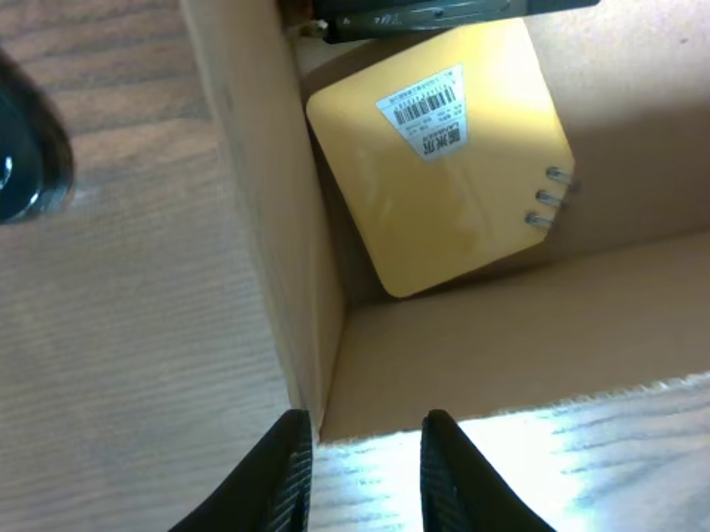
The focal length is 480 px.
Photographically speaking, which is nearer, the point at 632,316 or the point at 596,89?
the point at 632,316

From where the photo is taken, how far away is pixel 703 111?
0.563 ft

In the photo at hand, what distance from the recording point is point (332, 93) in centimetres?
16.5

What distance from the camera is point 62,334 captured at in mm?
204

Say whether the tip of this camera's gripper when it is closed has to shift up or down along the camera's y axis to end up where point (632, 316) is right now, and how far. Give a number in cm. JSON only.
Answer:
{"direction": "up", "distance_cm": 2.0}

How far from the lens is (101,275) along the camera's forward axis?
0.650ft

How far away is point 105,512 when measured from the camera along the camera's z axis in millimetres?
223

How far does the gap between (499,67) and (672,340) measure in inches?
3.97

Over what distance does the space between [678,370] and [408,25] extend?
0.411 feet

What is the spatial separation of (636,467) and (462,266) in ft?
0.419

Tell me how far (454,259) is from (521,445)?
0.095m

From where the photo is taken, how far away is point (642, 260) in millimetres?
169

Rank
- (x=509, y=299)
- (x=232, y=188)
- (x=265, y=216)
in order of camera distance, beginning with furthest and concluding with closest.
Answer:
1. (x=232, y=188)
2. (x=509, y=299)
3. (x=265, y=216)

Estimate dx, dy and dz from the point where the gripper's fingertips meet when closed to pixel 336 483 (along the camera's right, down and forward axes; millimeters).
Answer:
(-9, 64, 120)

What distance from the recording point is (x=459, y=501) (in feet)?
0.202

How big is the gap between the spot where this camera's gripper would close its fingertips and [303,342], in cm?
2.4

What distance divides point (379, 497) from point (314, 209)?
139 mm

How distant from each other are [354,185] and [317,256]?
3.9cm

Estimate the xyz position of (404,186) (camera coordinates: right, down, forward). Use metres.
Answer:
(0.018, -0.028, 0.171)

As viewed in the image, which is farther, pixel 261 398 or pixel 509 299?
pixel 261 398

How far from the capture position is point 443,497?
0.239 ft

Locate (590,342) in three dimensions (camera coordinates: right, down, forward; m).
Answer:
(0.060, 0.019, 0.122)

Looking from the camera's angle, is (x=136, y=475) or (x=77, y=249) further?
(x=136, y=475)

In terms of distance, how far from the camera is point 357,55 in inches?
6.73

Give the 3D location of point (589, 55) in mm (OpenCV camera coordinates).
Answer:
(84, -75, 169)

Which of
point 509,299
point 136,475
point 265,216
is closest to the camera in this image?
point 265,216

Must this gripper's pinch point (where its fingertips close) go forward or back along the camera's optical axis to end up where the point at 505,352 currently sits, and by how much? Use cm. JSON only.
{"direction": "forward", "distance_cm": 3.2}
